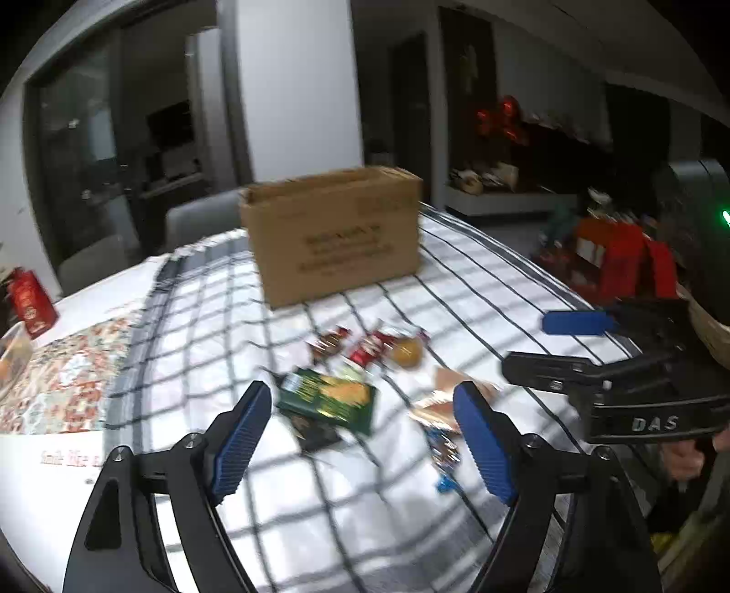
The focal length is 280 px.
3D dist the surface at [184, 254] to the surface at [220, 287]:
11 inches
camera proximity the surface at [460, 304] vs the surface at [325, 363]:
The surface at [325, 363]
the surface at [220, 287] distance to camera:
18 inches
the surface at [289, 275] vs the surface at [485, 97] farther:
The surface at [485, 97]
the surface at [232, 482] vs the surface at [184, 254] nearer:
The surface at [232, 482]
measured distance the surface at [460, 304] to the surface at [325, 363]:
8 inches
